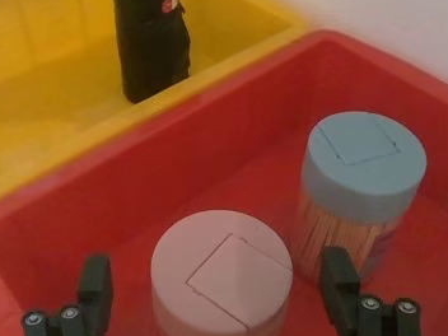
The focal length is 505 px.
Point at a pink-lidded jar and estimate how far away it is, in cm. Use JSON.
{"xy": [220, 284], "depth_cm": 16.9}
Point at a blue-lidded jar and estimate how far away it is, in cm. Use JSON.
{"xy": [364, 174], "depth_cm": 20.4}
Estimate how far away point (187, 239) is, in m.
0.181
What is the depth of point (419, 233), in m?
0.280
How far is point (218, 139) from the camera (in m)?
0.280
